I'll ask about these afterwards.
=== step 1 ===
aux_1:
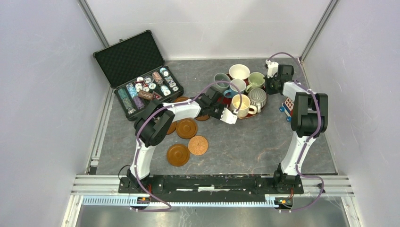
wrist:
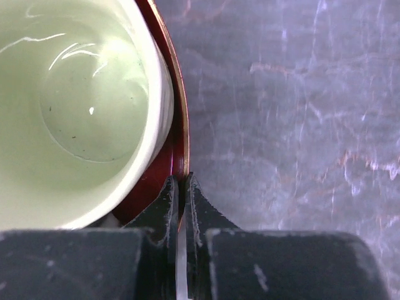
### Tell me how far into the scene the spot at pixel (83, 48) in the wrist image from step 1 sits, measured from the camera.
About 151 mm

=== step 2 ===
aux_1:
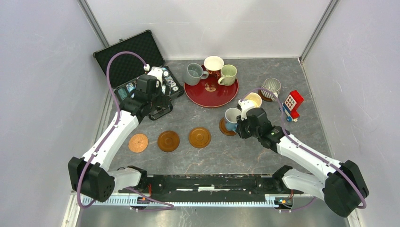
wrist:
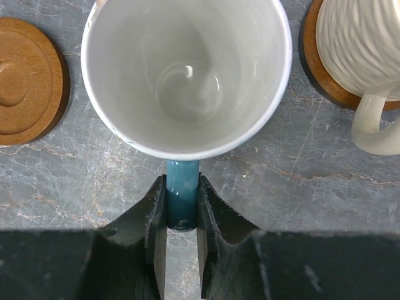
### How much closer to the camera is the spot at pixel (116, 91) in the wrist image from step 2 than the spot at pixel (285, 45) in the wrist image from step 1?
42 mm

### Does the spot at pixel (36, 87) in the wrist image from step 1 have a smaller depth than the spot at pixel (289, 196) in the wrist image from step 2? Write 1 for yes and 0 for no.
1

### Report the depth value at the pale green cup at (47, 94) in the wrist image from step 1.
About 156 mm

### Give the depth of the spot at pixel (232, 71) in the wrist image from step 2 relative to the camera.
About 157 mm

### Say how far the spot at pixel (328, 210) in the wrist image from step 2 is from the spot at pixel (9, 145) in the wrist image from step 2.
About 275 mm

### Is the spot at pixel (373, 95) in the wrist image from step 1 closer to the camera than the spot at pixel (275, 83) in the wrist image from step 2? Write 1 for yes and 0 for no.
0

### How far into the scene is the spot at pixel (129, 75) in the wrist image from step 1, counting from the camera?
About 153 mm

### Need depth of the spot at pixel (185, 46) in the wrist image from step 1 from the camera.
About 158 mm

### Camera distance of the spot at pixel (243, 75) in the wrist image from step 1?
About 162 mm

